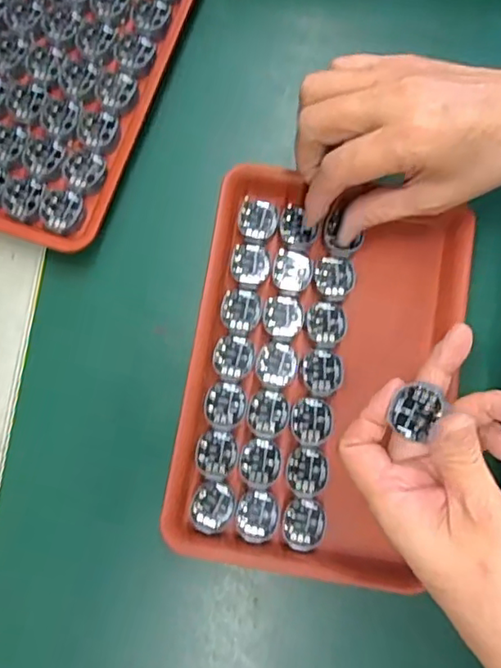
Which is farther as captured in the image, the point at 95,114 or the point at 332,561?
the point at 95,114

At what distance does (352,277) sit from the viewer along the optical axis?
36.3 cm

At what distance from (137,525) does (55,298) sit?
15.1cm

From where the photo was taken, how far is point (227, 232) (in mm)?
363

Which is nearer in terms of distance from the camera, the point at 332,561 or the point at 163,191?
the point at 332,561

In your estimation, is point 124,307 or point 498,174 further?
point 124,307

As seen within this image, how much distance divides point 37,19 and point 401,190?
0.271 meters

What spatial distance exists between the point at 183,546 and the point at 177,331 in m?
0.133

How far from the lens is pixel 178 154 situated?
38.0cm

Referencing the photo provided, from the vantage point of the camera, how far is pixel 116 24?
15.42 inches

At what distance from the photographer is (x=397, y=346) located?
1.174 ft

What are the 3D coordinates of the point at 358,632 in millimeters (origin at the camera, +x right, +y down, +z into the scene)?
(65, 181, 346)

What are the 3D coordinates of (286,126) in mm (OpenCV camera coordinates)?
(23, -139, 394)

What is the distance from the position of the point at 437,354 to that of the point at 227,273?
0.448 feet

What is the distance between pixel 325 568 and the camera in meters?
0.324

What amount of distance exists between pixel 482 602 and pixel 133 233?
277mm

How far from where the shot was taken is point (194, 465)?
13.19 inches

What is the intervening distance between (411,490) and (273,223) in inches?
7.27

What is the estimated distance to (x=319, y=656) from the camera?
0.337m

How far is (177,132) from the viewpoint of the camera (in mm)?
383

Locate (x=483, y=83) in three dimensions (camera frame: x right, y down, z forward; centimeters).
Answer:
(11.9, -12.9, 30.6)
